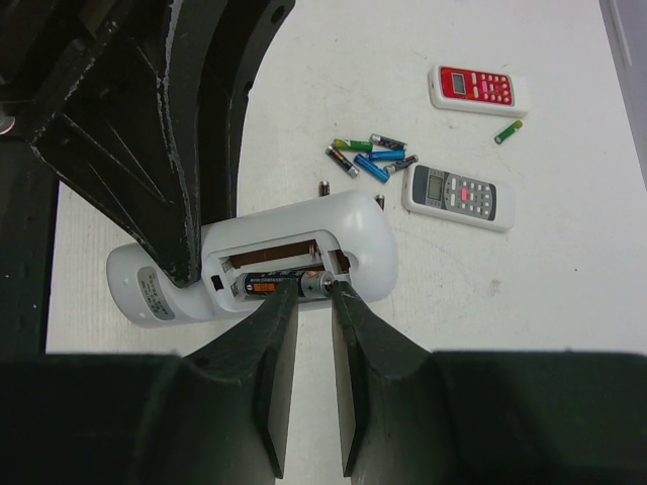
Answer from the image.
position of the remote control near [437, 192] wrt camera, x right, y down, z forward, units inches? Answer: [4.9, -2.1, 17.0]
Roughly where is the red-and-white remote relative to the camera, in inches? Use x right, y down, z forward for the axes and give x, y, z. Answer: [6.7, -7.1, 18.6]
